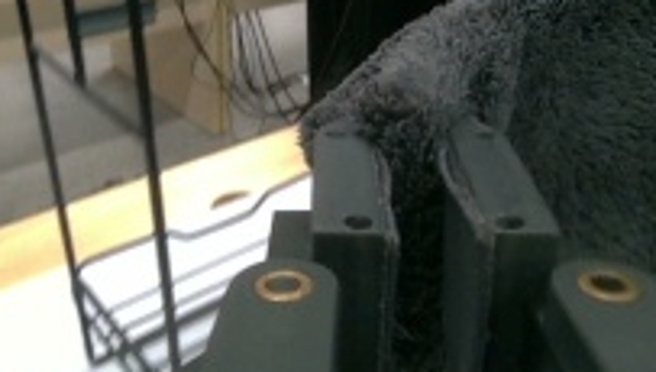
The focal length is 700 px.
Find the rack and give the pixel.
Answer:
[85,72]

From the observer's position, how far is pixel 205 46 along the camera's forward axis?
1.74 meters

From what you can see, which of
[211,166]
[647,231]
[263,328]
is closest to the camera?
[263,328]

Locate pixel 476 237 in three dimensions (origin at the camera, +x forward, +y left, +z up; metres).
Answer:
(0.078, -0.016, -0.006)

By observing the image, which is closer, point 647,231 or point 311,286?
point 311,286

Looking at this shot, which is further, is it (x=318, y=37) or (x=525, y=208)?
(x=318, y=37)

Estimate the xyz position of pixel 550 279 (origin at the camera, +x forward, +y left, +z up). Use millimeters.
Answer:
(72, -23, -9)

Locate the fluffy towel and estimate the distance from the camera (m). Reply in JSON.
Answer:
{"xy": [570, 101], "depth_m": 0.157}

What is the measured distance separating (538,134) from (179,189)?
455 mm

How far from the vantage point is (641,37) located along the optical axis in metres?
0.16

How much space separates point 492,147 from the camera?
3.88 inches

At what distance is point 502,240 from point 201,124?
189.4cm

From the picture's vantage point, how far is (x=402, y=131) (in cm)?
9.8

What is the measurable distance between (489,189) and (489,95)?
44 millimetres

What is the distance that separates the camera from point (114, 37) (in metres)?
1.56

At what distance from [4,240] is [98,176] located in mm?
1200

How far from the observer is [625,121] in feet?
0.53

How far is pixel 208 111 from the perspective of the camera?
188.2 centimetres

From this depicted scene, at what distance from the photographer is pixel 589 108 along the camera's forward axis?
6.23 inches
